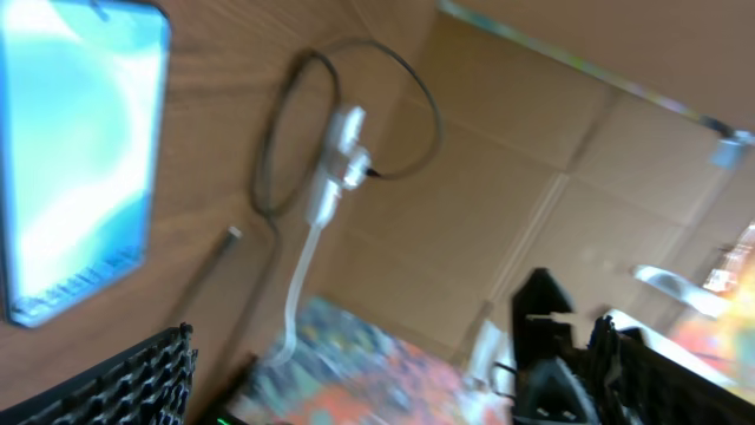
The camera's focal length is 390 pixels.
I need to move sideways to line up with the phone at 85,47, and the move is 11.9 cm left.
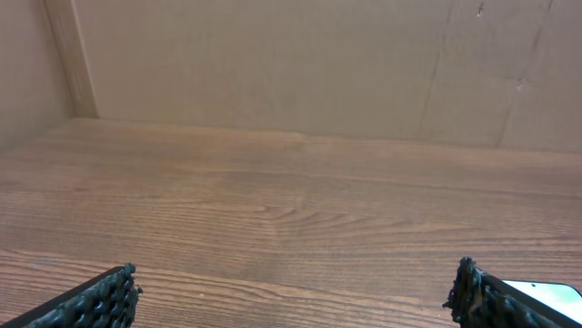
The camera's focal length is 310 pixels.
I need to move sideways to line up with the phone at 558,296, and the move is 24.9 cm right.
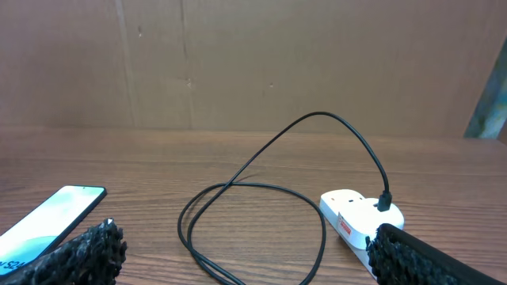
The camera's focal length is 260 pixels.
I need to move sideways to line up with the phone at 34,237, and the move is 27.2 cm left.
